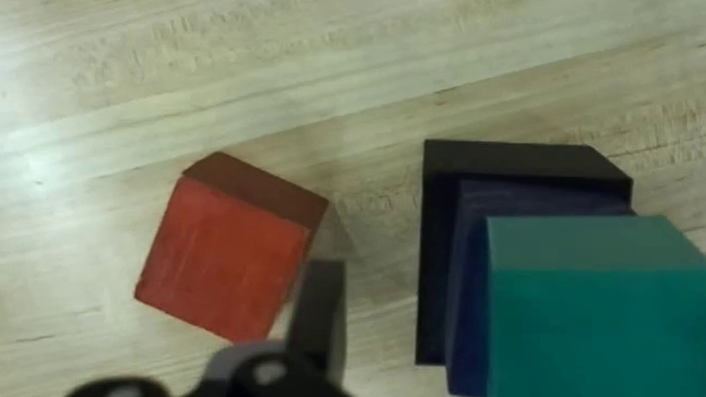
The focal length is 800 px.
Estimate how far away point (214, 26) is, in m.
0.313
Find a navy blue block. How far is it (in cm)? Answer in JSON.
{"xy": [488, 199], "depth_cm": 23.4}
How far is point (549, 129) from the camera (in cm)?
31.6
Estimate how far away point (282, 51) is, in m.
0.315
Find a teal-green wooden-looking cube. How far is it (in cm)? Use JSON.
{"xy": [605, 283], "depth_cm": 16.0}
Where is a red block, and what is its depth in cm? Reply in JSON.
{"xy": [240, 220], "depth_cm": 27.7}
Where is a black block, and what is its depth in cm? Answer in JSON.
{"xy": [555, 166], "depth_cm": 26.9}
